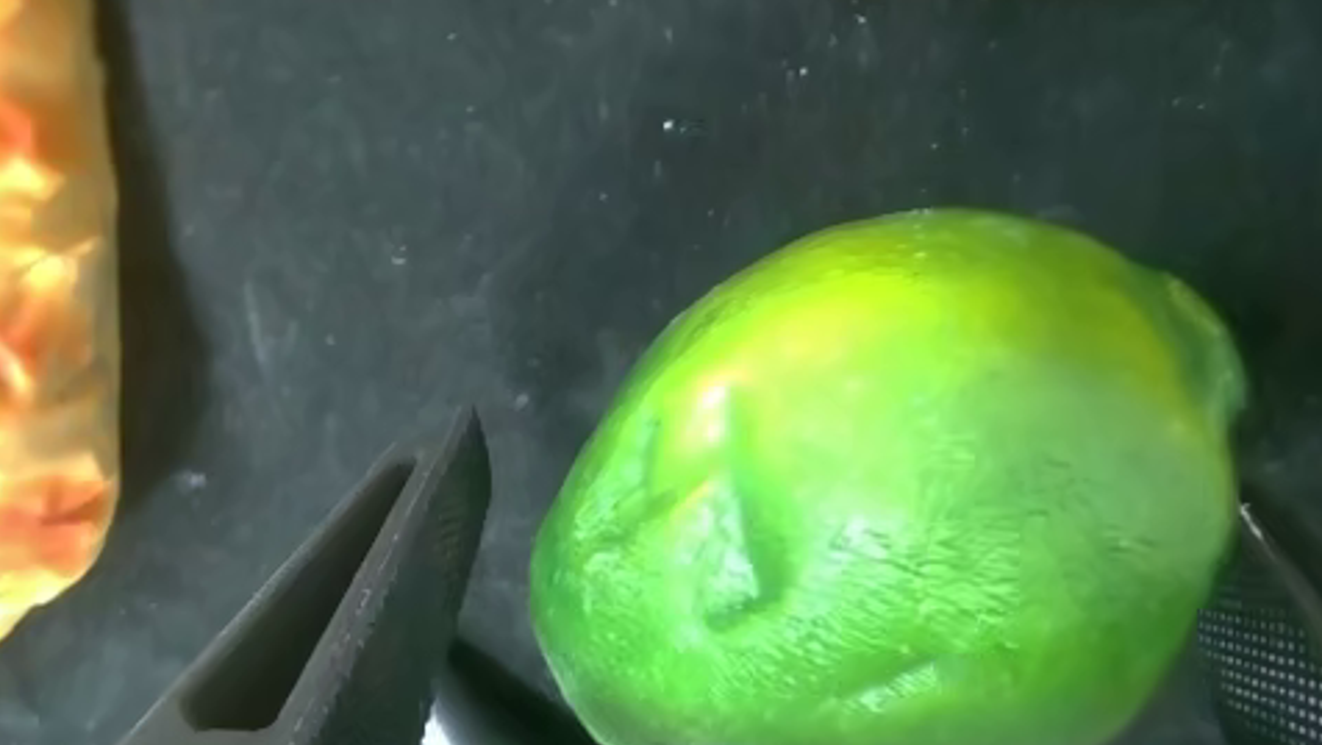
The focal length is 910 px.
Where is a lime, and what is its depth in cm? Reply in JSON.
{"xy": [892, 515], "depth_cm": 7.5}
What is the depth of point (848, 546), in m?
0.077
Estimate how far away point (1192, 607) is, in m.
0.084
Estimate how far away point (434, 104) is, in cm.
11.8
